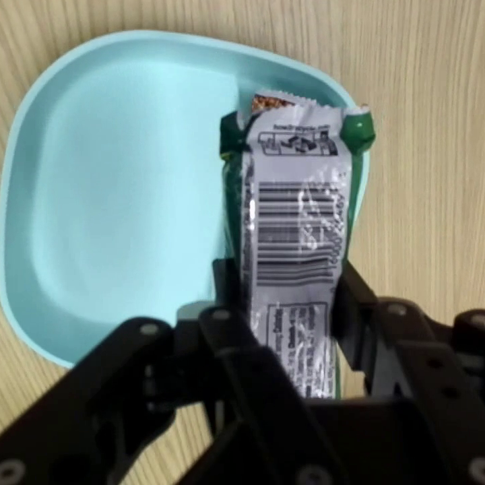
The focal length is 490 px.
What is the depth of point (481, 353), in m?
0.12
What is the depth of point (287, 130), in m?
0.14
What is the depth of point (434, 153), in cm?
30.7
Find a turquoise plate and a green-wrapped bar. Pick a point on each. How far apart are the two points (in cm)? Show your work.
Turquoise plate: pixel (126, 188), depth ≈ 26.3 cm
Green-wrapped bar: pixel (294, 215), depth ≈ 14.5 cm
Offset in the image plane ≈ 6.8 cm
Depth offset = 26.3 - 14.5 = 11.8 cm
Total distance = √(offset in the image plane² + depth offset²) = √(6.8² + 11.8²) = 13.6 cm
